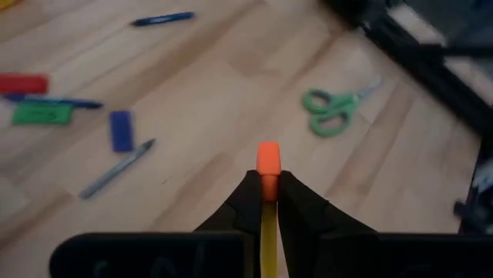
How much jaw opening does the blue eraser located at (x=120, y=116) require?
Approximately 21 mm.

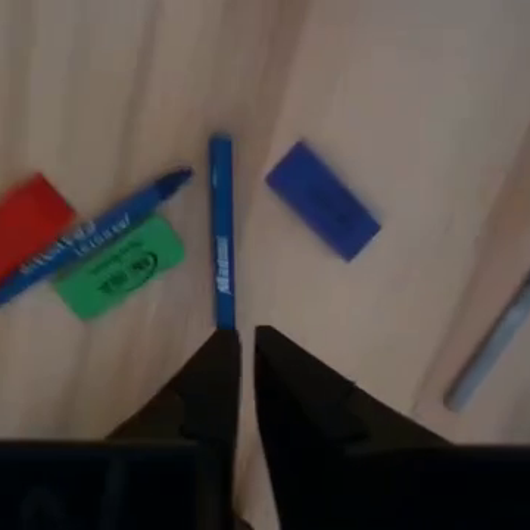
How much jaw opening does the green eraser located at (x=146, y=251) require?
Approximately 19 mm.

